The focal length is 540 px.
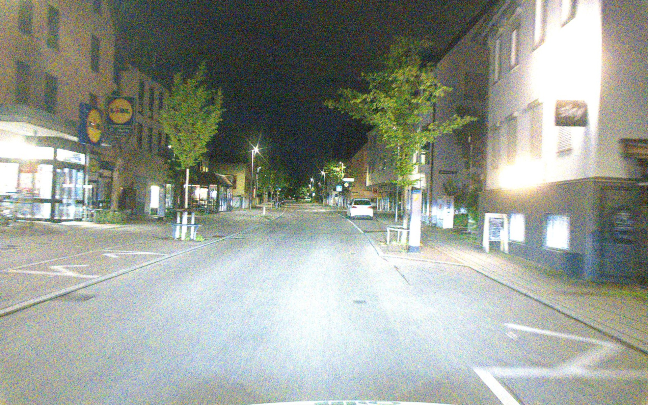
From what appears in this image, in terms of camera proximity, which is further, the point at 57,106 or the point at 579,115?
the point at 57,106

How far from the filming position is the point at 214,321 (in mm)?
6985

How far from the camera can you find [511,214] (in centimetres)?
1634

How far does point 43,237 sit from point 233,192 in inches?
1513

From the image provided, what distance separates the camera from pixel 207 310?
767 cm

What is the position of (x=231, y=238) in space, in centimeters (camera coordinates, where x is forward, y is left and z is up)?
(2122, 380, -145)

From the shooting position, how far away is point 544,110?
14.3 meters

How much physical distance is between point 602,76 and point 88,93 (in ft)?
75.5

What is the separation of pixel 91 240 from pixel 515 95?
1359 cm

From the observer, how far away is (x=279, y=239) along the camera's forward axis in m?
20.9

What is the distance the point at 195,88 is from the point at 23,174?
26.4 ft

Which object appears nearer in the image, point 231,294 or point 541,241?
point 231,294

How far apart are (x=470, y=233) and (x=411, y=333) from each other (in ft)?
57.2

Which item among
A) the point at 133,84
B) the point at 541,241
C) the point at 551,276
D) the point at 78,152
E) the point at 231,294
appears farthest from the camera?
the point at 133,84

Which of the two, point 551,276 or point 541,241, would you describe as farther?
point 541,241

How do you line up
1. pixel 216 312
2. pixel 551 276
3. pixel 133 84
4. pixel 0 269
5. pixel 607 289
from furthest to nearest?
pixel 133 84 > pixel 551 276 > pixel 0 269 > pixel 607 289 > pixel 216 312

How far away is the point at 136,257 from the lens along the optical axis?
44.6ft

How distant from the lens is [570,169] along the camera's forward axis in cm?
1250

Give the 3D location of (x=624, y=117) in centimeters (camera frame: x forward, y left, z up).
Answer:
(1119, -607, 159)

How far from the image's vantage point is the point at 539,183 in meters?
14.4

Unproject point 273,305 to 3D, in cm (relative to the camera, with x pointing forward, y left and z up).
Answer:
(818, 83, -152)

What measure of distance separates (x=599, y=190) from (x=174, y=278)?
8.62 m

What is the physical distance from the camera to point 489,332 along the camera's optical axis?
259 inches
